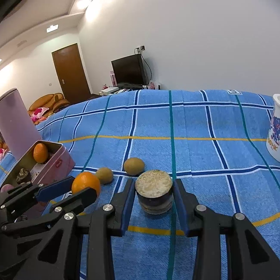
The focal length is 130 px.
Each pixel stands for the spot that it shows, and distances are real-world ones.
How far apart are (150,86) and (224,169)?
1.533 m

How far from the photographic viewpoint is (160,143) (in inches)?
8.93

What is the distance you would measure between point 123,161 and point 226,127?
202 mm

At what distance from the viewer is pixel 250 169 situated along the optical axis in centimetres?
13.4

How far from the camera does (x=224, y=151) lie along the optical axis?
0.583 ft

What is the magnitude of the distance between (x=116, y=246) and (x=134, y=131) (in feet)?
0.665

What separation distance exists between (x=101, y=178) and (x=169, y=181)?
10.4 centimetres

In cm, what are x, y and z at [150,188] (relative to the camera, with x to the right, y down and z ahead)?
(0.8, 4.3, 11.1)

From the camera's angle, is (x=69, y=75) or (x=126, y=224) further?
(x=69, y=75)

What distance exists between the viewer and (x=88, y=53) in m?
2.855

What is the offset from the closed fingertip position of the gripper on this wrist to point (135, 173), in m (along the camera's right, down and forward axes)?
(-0.020, 0.003, 0.057)

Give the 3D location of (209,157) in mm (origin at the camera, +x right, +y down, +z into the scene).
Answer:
(104, 25, 179)

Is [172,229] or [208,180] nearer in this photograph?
[172,229]

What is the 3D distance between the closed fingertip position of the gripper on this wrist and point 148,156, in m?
0.087

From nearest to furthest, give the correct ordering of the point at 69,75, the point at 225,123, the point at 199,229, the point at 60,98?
1. the point at 199,229
2. the point at 225,123
3. the point at 60,98
4. the point at 69,75

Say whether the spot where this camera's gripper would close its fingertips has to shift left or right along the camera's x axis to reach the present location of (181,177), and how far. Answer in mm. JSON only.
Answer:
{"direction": "right", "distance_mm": 41}

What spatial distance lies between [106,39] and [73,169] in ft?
8.840

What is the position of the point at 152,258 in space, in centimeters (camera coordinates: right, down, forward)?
(0.9, 11.5, 8.9)

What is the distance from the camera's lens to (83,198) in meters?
0.112

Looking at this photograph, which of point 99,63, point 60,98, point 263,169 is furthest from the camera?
point 60,98

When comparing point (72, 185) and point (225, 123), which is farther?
point (225, 123)

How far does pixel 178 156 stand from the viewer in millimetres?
195

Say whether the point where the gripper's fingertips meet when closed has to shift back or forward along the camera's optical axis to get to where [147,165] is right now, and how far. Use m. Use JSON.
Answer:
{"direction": "forward", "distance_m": 0.071}

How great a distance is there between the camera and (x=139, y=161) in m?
0.184

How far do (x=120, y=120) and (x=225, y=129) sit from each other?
0.219 metres

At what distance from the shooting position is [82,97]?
3.941 meters

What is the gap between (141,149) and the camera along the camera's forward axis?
226 mm
